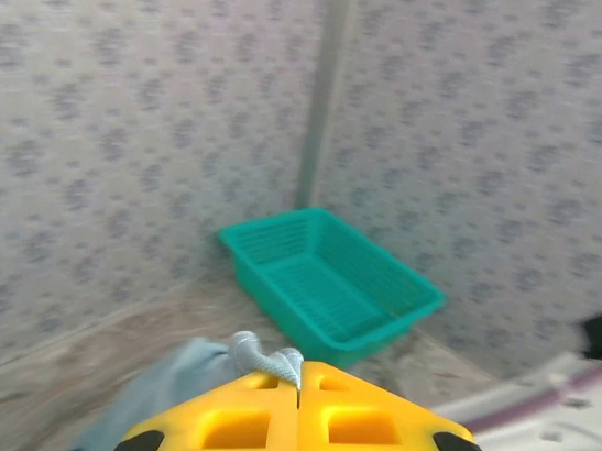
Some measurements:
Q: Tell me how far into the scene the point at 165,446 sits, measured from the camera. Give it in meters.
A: That's 0.060 meters.
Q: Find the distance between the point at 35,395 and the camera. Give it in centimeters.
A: That's 56.4 centimeters.
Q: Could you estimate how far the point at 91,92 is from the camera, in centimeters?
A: Somewhere near 54.4 centimeters.
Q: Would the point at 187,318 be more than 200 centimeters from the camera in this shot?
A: no
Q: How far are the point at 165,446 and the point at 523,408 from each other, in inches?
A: My estimate is 9.3 inches.
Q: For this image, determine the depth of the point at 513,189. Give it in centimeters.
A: Estimated at 69.4 centimeters.
